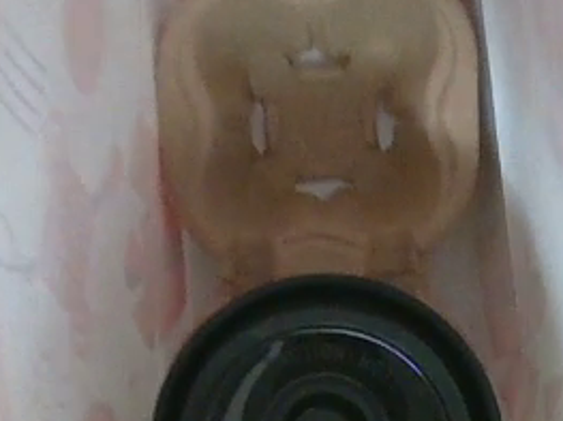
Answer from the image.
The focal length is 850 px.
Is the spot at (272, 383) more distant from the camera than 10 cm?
yes
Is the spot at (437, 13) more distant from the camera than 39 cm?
no
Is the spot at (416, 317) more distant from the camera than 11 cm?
yes
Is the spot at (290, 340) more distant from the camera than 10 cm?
yes
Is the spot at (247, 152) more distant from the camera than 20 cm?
yes
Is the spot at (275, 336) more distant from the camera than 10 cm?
yes
